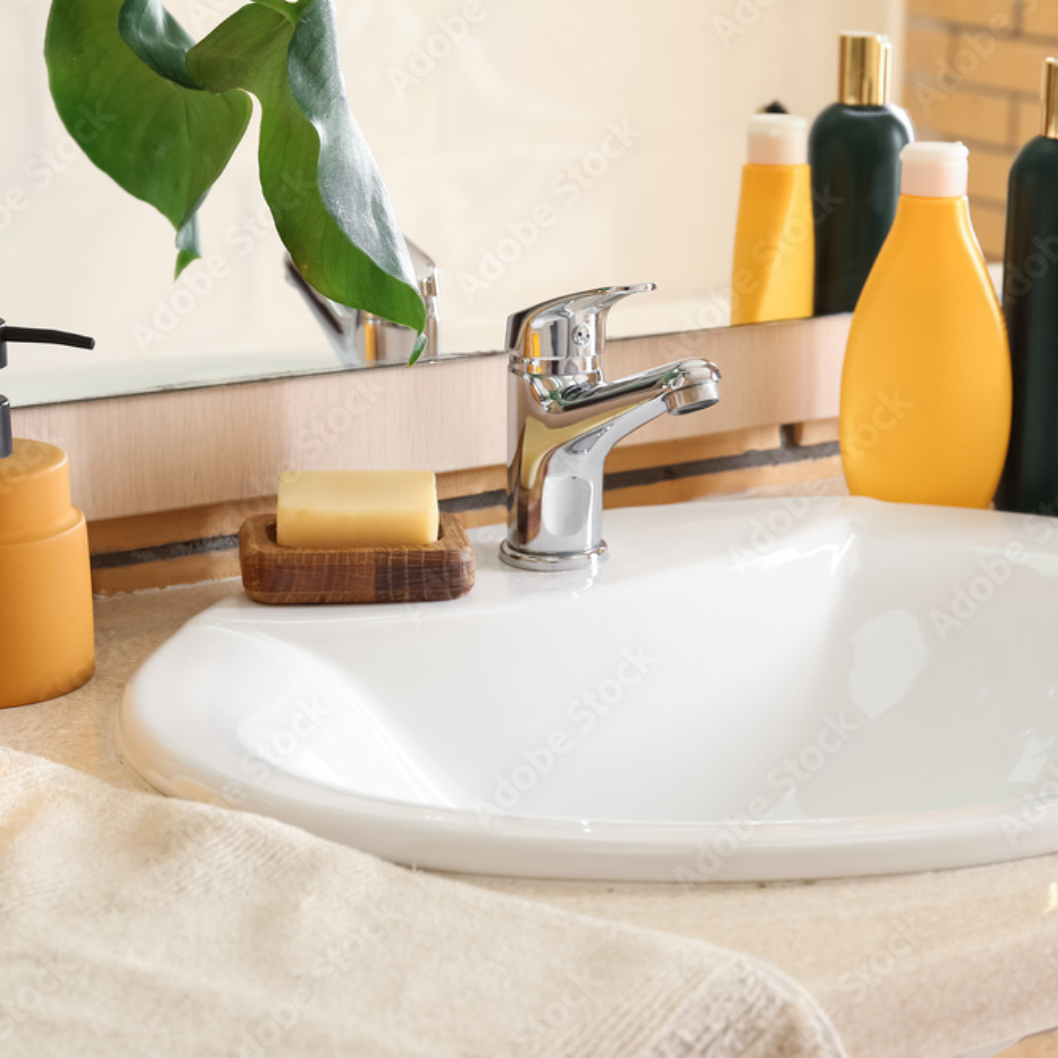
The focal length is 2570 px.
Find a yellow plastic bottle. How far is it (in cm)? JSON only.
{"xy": [928, 352], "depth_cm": 119.8}
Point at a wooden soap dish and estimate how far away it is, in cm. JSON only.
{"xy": [354, 568], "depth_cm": 108.1}
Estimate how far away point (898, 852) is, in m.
0.902
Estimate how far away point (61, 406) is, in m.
1.107
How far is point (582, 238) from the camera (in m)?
1.228
